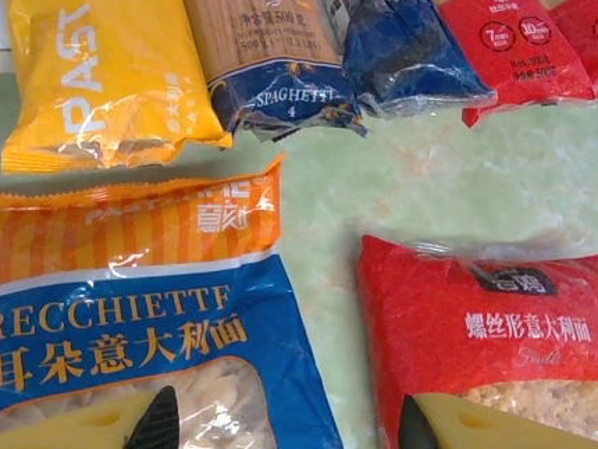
Find how much deeper the surface at (317, 138) is than the surface at (447, 310) in this image. Round it. Say it as you would aloud.

eight centimetres

dist the blue bag at pixel (118, 356) to the red bag at pixel (506, 327)? Round it. Say it as you would aloud.

nineteen centimetres

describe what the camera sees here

Several plastic packages of pasta in yellow, blue, orange and red lie on a pale green marbled surface, with two gripper fingertips at the bottom edge.

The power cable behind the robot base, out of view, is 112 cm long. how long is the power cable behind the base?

The power cable is 112 cm long.

depth check: the red bag at pixel (506, 327) vs the surface at (166, 227), which is farther

the red bag at pixel (506, 327)

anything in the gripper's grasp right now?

no, nothing between the fingers

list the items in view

bags of pasta, gripper fingers, green marbled surface

What's the range from the camera to the blue bag at pixel (118, 356)? Round it. Say it as you would aloud.

twenty-two centimetres

